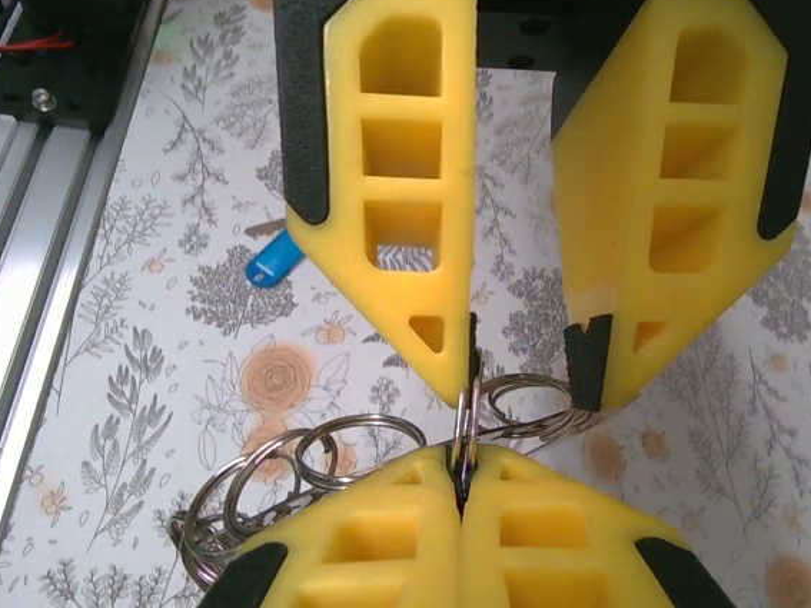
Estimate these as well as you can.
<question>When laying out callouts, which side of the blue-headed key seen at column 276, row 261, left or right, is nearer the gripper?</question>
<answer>right</answer>
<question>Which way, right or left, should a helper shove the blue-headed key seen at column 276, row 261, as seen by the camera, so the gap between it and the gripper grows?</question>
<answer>left</answer>
